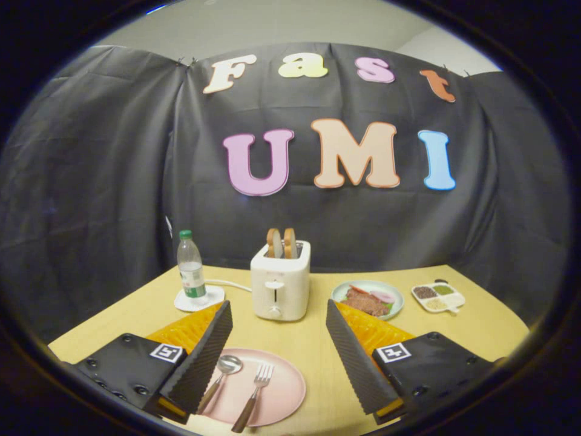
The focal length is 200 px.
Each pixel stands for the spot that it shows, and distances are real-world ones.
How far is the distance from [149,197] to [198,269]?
1.871ft

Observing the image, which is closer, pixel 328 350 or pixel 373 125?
pixel 328 350

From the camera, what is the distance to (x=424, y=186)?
2.208 ft

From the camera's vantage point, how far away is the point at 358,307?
0.413m

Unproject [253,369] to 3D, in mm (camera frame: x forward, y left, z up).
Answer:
(243, 62, -303)

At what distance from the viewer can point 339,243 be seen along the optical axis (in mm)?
755

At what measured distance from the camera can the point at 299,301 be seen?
393 millimetres

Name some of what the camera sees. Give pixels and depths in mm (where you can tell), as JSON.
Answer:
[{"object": "fork", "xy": [256, 396]}, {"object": "small tray", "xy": [439, 296], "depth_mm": 411}, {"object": "food dish", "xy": [368, 298], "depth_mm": 434}, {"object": "spoon", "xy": [219, 380]}, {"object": "toaster", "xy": [280, 283], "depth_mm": 378}, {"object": "pink plate", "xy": [284, 387]}]

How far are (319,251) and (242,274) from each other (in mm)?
315

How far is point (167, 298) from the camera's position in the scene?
45.9cm

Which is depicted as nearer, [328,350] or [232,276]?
[328,350]

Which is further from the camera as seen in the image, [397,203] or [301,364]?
[397,203]

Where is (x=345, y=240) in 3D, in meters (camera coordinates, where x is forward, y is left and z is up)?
(0.750, -0.214, -0.100)

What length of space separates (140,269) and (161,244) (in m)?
0.182

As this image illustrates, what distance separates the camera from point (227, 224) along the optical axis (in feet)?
2.629

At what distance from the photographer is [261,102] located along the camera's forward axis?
2.348 feet

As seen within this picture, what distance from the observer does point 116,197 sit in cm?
61.4

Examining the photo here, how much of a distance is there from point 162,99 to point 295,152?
79.7 centimetres
